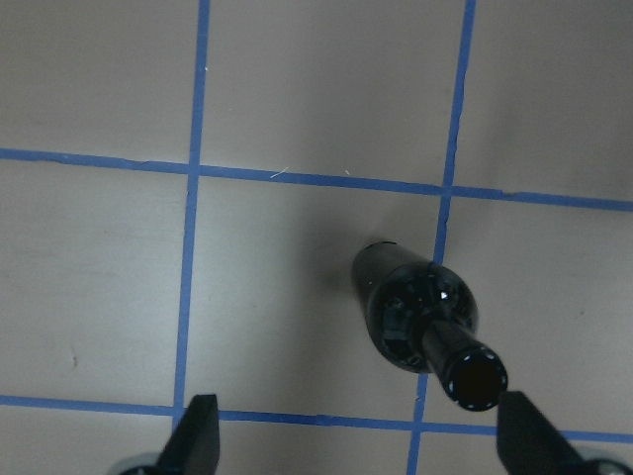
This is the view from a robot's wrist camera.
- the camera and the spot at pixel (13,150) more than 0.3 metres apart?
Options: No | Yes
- Yes
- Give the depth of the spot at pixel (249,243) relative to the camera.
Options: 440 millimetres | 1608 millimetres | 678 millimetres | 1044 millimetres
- 440 millimetres
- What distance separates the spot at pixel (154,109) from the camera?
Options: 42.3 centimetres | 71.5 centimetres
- 42.3 centimetres
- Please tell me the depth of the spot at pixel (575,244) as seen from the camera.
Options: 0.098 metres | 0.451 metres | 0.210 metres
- 0.451 metres
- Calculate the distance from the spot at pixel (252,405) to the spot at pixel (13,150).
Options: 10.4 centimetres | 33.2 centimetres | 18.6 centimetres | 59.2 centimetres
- 33.2 centimetres
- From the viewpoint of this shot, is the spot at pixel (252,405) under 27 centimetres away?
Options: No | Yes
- No
